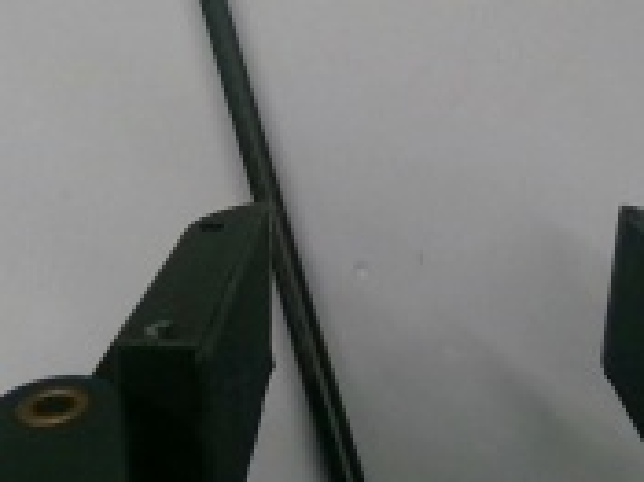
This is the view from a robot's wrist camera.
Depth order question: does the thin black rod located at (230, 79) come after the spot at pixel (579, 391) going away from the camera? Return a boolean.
true
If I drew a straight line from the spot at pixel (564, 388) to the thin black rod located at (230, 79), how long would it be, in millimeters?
82 mm
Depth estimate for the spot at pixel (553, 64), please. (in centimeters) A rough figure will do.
15 cm
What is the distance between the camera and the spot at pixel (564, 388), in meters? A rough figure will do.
0.12 m
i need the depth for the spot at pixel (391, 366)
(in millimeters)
126 mm
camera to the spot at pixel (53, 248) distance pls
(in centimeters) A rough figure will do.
14 cm
